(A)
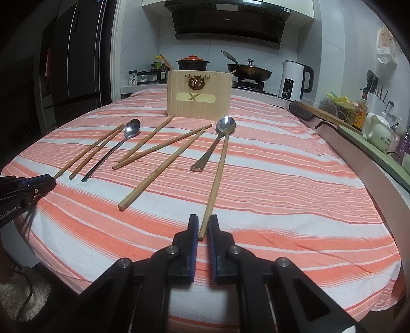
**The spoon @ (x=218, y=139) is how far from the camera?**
Approximately 0.273 m

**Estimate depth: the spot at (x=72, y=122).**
Approximately 0.396 m

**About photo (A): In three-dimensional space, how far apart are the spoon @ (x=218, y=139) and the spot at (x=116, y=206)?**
Approximately 0.201 m

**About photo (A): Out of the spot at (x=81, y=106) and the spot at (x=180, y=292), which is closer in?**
The spot at (x=180, y=292)

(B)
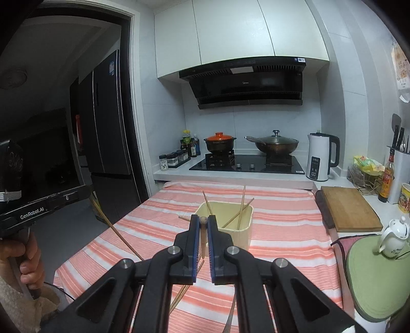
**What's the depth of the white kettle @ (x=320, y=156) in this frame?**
Approximately 0.630 m

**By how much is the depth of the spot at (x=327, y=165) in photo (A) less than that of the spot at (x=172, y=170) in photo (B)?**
0.881 m

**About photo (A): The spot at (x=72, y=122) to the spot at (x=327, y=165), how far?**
Approximately 0.745 m

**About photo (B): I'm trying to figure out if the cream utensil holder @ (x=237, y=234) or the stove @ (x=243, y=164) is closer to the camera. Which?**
The cream utensil holder

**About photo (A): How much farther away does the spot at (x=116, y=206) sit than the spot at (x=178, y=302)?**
Approximately 0.062 m

